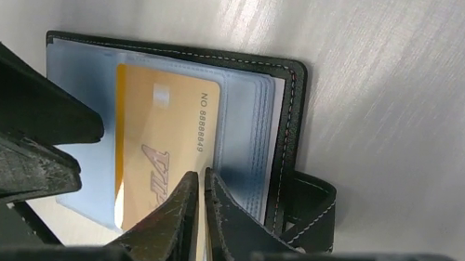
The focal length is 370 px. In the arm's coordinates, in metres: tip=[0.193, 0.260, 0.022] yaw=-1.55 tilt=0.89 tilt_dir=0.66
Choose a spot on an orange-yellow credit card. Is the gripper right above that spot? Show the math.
Orange-yellow credit card: at (166, 110)
Going straight down, the gripper lands at: (219, 171)
Offset right in the image ≈ -0.020 m
Offset up in the image ≈ 0.025 m
Image right, in the arm's axes = (cos(yaw), sin(yaw)) = (cos(-1.55), sin(-1.55)) = (0.021, -1.000)
Image up, in the arm's axes = (-sin(yaw), cos(yaw)) = (1.000, 0.021)
Move = offset right * image right + offset up * image up = -0.020 * (0.021, -1.000) + 0.025 * (1.000, 0.021) = (0.025, 0.021) m
Target = tip + move = (0.193, 0.260) + (0.025, 0.021) = (0.218, 0.281) m
Length of the move = sqrt(0.025^2 + 0.021^2) = 0.033 m
Lined up (within 0.02 m)? 0.033 >= 0.02, so no
